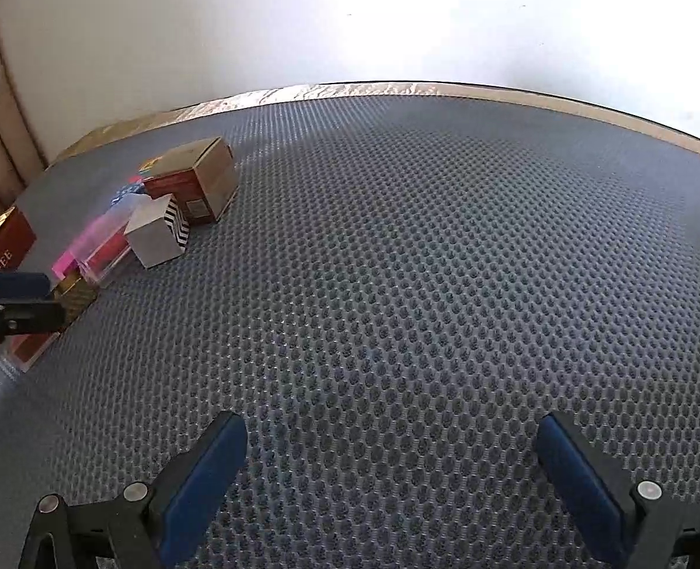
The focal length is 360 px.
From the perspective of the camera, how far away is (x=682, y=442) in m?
0.096

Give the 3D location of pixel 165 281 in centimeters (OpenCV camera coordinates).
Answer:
(-12.0, -0.4, 21.3)

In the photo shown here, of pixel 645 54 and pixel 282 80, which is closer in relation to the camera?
pixel 645 54

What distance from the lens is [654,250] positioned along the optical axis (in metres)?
0.173

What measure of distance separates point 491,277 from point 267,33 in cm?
46.1

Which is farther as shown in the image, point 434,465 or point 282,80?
point 282,80

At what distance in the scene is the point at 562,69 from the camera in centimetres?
33.1

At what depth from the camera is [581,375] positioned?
13.0 centimetres

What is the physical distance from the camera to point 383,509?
0.110 m

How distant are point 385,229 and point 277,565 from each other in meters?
0.181

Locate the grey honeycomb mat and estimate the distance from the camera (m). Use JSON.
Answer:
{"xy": [453, 266], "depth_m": 0.184}

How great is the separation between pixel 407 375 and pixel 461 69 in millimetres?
408

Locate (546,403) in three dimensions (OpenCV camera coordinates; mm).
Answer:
(81, 49, 128)

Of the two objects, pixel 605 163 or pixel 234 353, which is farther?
pixel 605 163

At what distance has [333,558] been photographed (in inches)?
3.94

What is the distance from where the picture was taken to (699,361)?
12.0 cm

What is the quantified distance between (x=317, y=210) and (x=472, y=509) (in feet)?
0.636

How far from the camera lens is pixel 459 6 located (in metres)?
0.319
